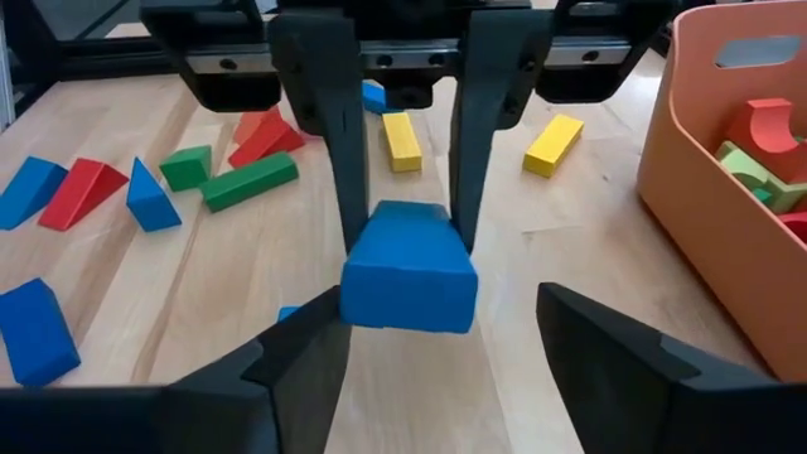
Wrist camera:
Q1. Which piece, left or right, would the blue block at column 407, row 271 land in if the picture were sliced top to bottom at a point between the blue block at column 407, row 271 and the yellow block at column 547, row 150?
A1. left

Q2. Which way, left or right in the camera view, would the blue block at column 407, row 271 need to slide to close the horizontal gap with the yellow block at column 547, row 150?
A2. right

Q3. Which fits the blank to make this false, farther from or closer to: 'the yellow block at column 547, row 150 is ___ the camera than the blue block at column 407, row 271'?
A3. closer to

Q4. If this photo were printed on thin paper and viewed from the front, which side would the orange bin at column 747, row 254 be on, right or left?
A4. right

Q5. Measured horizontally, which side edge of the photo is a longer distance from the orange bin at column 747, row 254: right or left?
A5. left

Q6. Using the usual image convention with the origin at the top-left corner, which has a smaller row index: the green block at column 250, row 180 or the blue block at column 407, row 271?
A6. the green block

